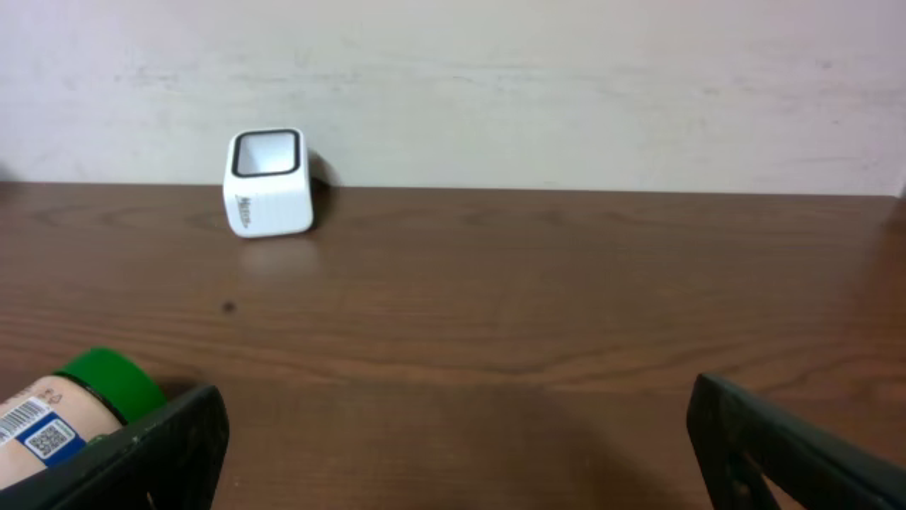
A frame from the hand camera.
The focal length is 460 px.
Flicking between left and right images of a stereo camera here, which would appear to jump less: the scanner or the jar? The scanner.
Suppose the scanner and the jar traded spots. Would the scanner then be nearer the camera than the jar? Yes.
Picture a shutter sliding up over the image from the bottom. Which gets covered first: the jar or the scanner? The jar.
